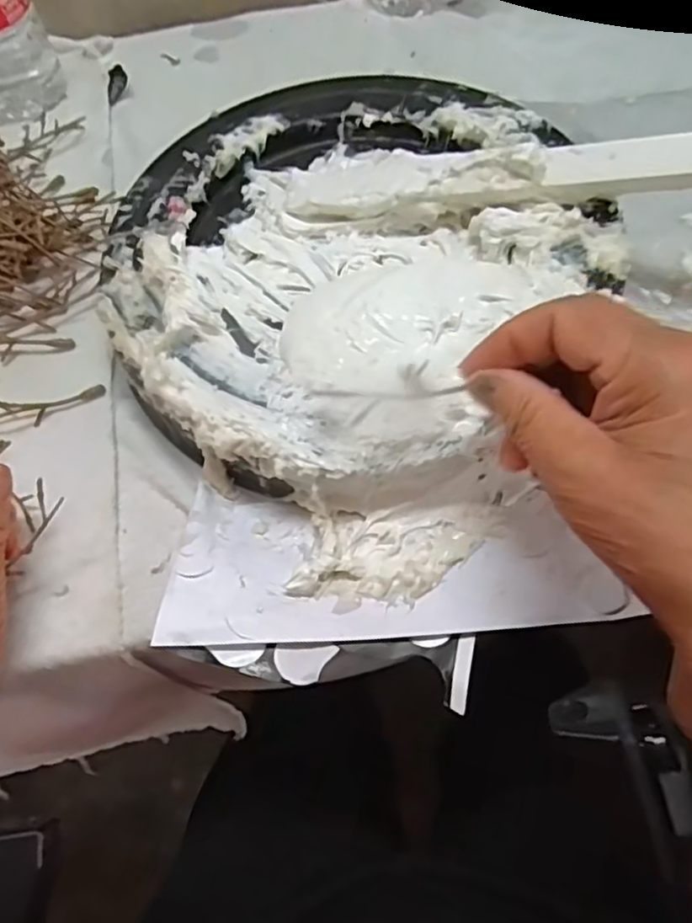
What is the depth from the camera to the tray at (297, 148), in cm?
36.7
